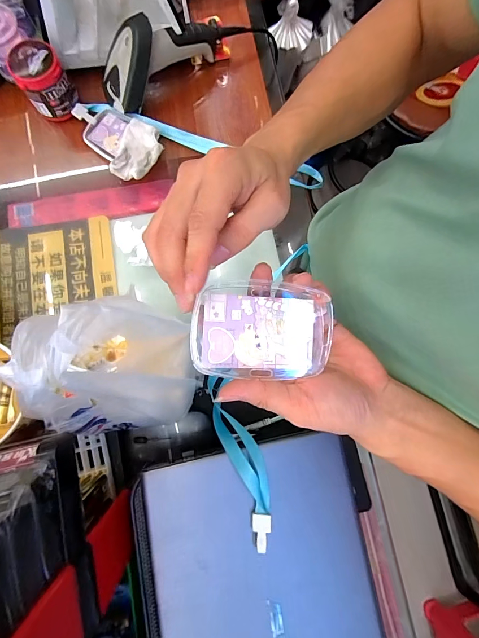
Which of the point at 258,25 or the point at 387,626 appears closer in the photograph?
the point at 387,626

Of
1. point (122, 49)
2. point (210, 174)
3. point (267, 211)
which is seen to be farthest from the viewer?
point (122, 49)

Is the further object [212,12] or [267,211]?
[212,12]

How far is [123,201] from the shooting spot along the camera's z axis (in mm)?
509

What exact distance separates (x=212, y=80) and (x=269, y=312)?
48.6cm

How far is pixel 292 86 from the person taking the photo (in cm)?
97.9

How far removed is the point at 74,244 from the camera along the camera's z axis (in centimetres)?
47.8

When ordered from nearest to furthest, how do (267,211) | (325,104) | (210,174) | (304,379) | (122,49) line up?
(210,174), (267,211), (304,379), (325,104), (122,49)

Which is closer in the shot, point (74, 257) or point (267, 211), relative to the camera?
point (267, 211)

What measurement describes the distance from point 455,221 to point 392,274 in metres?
0.059

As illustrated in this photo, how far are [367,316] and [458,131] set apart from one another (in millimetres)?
155

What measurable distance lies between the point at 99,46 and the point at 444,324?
574mm

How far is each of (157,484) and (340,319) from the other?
10.07 inches

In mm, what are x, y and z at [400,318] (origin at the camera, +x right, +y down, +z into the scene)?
(130, -2, 263)

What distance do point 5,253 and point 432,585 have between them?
173.3 cm

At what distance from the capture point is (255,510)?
0.348 meters

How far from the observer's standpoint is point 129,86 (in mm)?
419

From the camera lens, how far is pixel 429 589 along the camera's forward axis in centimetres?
127.0

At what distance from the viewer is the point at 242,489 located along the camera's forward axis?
1.162 feet

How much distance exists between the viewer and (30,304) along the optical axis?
464mm

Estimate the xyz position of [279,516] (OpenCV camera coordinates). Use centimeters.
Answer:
(4.1, 20.6, 34.8)

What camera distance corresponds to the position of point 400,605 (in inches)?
20.27

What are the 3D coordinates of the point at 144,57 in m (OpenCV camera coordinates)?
(-0.125, -0.346, 0.395)
